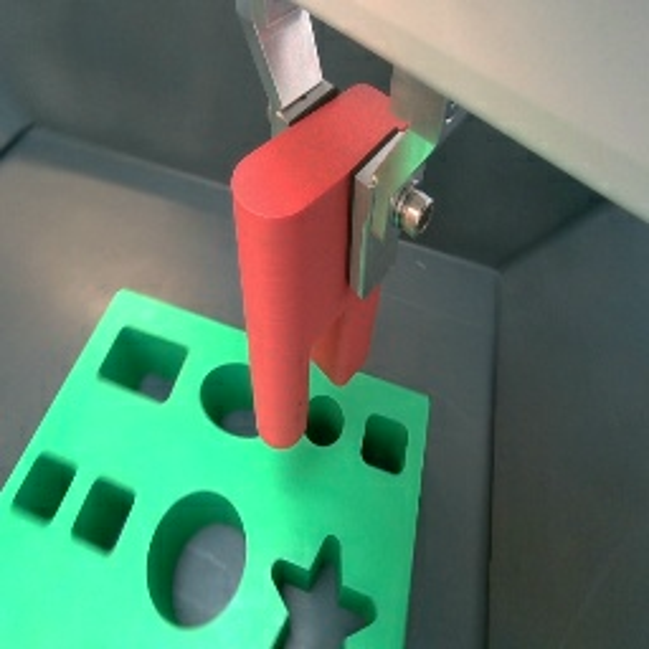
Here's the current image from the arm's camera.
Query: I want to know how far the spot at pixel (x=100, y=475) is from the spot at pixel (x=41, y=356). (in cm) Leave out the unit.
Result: 14.4
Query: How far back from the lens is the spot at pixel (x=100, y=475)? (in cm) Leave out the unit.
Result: 22.8
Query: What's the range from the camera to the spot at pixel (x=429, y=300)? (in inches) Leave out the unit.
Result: 14.1
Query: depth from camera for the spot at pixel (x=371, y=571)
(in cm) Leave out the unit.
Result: 20.9
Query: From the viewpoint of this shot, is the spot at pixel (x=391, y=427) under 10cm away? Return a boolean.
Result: false
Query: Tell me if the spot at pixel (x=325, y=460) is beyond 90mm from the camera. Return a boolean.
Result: true
